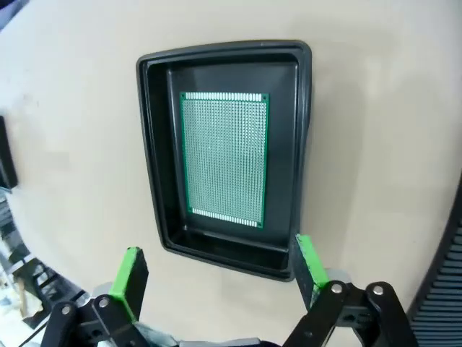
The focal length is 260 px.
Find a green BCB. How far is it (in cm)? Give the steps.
Pixel: (225, 159)
Opposite edges: (224, 92), (224, 220)
Size in the image = 220 - 92 = 128 px
Actual size ≈ 11.8 cm
Distance = focal length * actual size / size in the image = 260 * 11.8 / 128 = 24.0 cm
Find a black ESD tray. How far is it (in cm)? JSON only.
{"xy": [302, 130], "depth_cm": 16.2}
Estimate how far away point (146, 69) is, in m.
0.195
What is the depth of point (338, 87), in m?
0.171
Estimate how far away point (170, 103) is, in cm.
22.6
